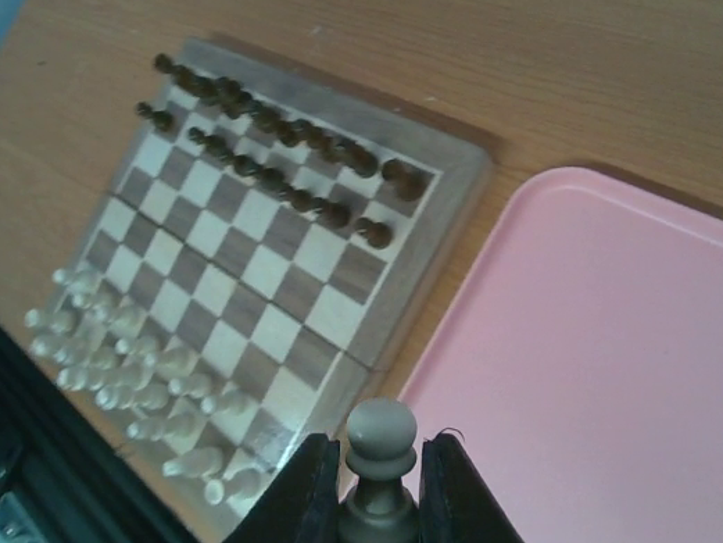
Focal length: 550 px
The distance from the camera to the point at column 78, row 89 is 54.4 cm.
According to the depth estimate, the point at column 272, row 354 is 34.7 cm from the camera.
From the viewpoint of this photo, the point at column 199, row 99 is 42.3 cm away.
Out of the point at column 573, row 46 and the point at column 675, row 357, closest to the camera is the point at column 675, row 357.
